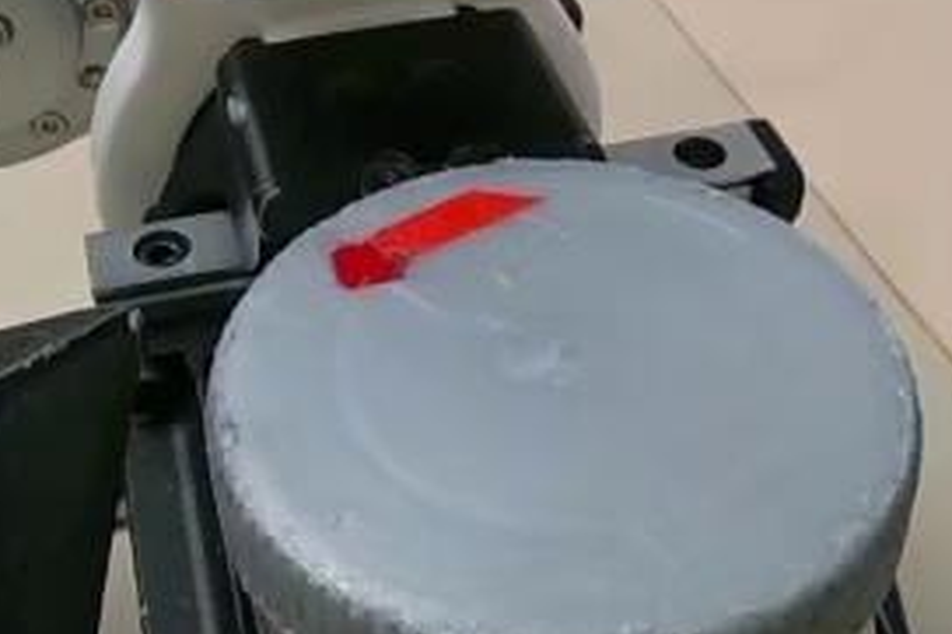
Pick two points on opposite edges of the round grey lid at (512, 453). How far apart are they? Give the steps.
Physical size ~ 4.2 cm
Endpoints: (211, 453), (915, 453)
Size in pixels = 915 - 211 = 704 px
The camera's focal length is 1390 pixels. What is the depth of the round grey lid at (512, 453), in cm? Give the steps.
Distance = focal length * physical size / size in pixels = 1390 * 4.2 / 704 = 8.3 cm
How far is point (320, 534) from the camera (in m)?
0.078
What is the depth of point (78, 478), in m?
0.087
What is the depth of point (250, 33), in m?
0.147
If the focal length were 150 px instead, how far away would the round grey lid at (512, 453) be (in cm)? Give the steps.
Distance = focal length * physical size / size in pixels = 150 * 4.2 / 704 = 0.9 cm
